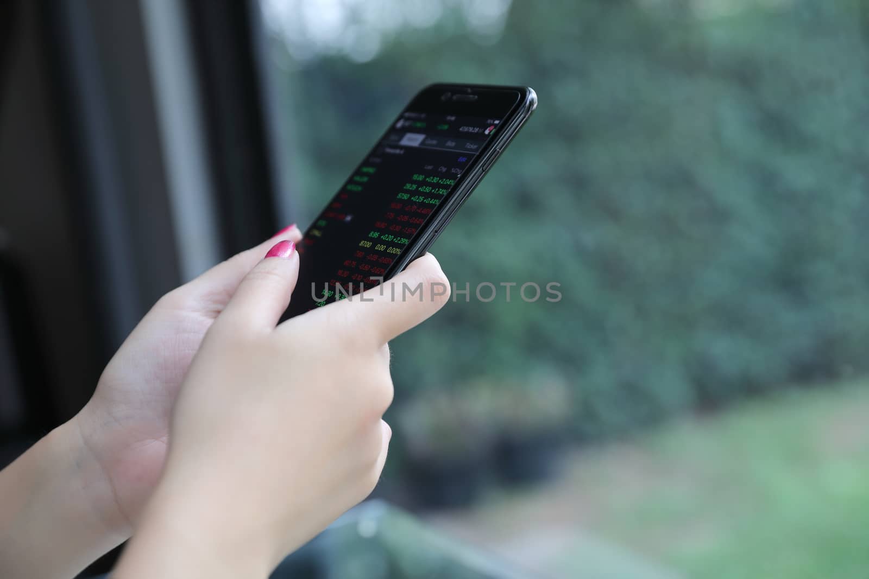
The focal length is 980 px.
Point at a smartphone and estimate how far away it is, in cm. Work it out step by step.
Location: (406, 188)
Endpoints: (284, 317), (505, 88)
Apparent size = √((505 - 284)² + (317 - 88)²) = 318 px
Actual size ≈ 12.3 cm
Distance from the camera = focal length · actual size / apparent size = 980 · 12.3 / 318 = 37.9 cm
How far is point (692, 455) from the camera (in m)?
0.521
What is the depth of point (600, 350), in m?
0.551
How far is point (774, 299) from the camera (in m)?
0.461
